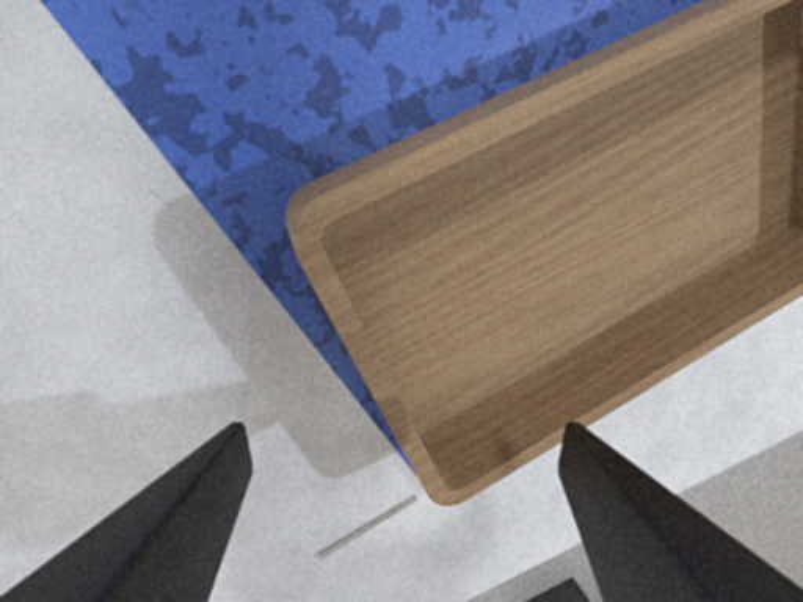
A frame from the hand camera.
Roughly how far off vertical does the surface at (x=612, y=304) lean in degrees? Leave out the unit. 90
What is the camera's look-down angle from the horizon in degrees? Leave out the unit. 63
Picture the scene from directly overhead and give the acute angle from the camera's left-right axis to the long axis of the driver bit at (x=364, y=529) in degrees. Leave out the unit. 23
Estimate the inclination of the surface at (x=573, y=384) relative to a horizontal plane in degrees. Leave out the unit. 90
